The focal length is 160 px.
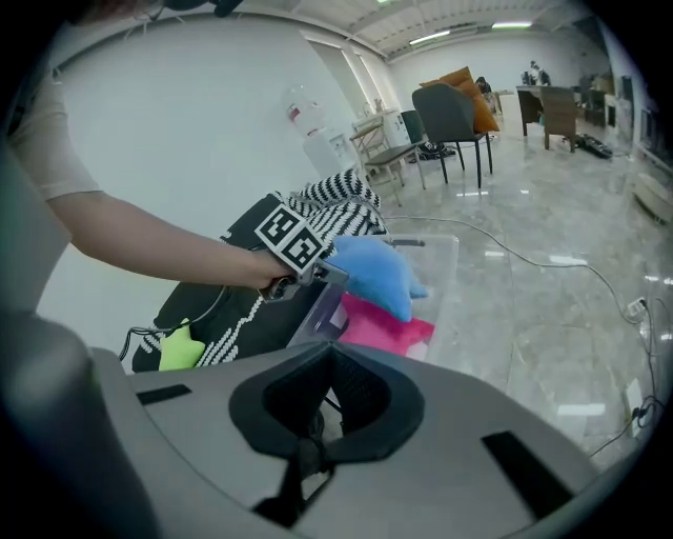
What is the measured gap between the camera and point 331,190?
839 mm

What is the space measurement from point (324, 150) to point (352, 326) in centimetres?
137.8

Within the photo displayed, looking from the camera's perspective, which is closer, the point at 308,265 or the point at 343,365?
the point at 343,365

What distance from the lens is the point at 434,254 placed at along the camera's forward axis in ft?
1.86

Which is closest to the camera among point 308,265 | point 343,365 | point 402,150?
point 343,365

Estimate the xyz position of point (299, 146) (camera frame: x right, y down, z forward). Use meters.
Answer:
(-0.349, -1.081, 1.228)

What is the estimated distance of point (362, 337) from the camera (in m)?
0.51

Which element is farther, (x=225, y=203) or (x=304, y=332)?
(x=225, y=203)

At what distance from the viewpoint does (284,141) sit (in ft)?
3.66

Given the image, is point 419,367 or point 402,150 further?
point 402,150

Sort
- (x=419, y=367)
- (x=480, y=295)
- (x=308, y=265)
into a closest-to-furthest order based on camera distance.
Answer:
(x=419, y=367) → (x=308, y=265) → (x=480, y=295)

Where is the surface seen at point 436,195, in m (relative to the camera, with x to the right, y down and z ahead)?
(0.819, -0.592, 1.140)

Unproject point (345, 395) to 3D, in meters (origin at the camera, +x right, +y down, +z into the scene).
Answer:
(0.005, 0.083, 0.087)

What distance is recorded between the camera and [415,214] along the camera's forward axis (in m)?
1.11

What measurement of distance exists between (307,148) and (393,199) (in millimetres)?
922

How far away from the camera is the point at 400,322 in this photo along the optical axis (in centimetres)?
50.6

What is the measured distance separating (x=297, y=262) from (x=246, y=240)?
0.87 meters

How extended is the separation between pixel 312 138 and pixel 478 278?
60.11 inches

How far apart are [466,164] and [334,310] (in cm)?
191.0

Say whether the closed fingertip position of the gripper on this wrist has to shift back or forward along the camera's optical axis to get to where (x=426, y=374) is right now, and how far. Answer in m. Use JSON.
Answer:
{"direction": "back", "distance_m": 0.045}

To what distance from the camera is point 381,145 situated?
1623mm

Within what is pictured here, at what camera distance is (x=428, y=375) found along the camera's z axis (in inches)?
2.37

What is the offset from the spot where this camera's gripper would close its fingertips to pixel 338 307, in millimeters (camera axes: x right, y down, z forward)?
(8, 121, 558)

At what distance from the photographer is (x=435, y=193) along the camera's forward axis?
3.819ft

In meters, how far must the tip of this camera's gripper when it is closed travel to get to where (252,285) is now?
0.20

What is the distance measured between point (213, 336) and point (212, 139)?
121.0 centimetres

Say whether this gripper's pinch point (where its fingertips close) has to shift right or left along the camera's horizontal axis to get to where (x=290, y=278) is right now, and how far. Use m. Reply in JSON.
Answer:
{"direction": "left", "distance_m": 0.076}
